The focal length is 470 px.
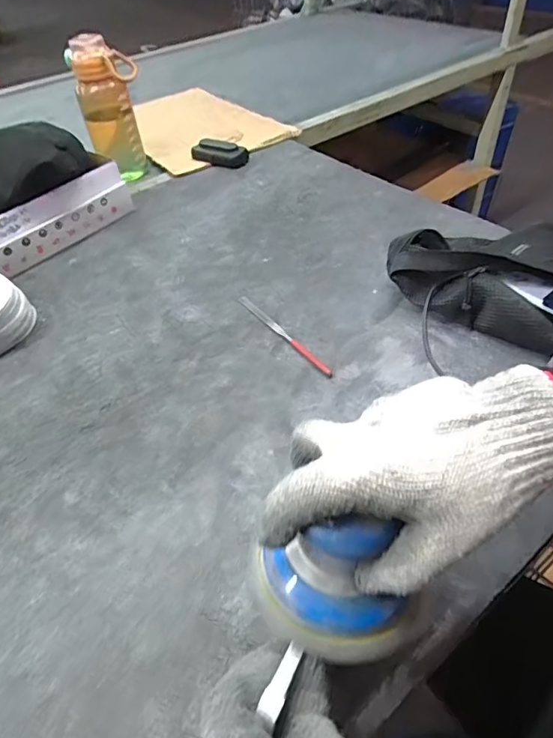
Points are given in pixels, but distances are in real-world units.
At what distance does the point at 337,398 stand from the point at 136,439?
8.12 inches

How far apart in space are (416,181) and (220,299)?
5.085ft

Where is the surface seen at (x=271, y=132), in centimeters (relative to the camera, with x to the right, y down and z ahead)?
(-1.0, -48.7, 96.5)

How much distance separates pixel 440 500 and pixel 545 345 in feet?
1.10

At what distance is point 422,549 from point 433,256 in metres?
0.38

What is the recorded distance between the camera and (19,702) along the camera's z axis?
31.8 cm

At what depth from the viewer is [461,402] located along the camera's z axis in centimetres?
26.3

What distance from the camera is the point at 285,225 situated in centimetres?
73.7

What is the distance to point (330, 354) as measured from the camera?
1.737 ft

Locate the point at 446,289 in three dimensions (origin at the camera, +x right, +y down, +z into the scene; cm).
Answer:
(19.7, -9.2, 54.2)

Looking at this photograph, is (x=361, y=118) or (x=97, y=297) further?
(x=361, y=118)

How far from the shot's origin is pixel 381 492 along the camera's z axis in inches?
9.48

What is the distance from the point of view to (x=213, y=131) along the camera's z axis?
1.00 metres

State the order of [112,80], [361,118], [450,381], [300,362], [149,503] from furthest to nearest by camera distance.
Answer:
[361,118], [112,80], [300,362], [149,503], [450,381]

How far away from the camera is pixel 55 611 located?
35.8cm

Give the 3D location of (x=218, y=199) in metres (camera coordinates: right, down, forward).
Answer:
(-0.099, -0.289, 0.801)

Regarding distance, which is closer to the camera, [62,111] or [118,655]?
[118,655]

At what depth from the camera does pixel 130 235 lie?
0.74 m

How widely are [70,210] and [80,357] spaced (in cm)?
27.9

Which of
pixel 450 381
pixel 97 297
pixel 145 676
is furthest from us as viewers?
pixel 97 297

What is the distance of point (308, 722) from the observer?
0.25 meters

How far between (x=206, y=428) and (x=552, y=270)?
1.327 feet

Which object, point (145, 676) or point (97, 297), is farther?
point (97, 297)
